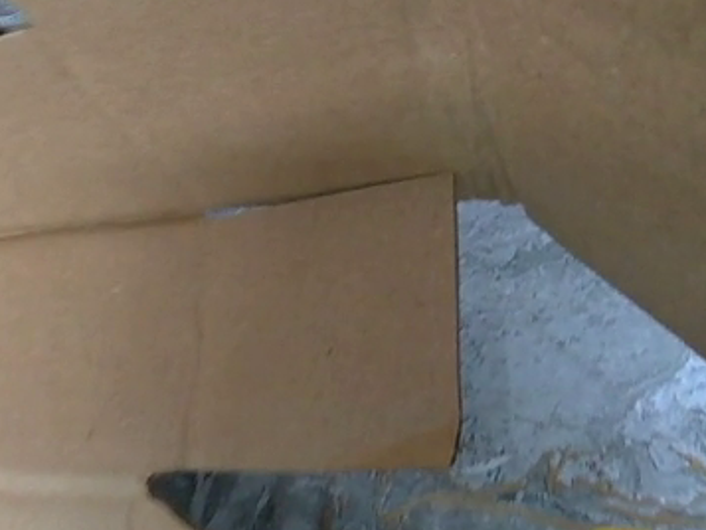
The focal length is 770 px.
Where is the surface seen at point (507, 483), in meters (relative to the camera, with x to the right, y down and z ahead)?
(0.031, 0.044, 0.158)

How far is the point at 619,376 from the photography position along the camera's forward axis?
0.158 metres

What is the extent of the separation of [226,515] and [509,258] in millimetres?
84

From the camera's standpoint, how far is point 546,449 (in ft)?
0.517

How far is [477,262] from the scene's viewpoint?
0.559 ft

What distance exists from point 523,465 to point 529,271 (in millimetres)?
40

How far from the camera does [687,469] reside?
0.495 ft

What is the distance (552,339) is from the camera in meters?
0.163

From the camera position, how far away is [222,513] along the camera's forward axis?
0.559 feet

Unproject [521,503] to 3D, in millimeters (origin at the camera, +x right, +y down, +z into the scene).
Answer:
(33, 47, 156)

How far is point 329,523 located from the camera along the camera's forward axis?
0.164m

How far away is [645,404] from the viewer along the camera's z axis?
0.156 metres

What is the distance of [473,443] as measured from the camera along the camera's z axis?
161mm

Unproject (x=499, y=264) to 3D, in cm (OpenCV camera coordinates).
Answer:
(3.1, 0.0, 16.9)
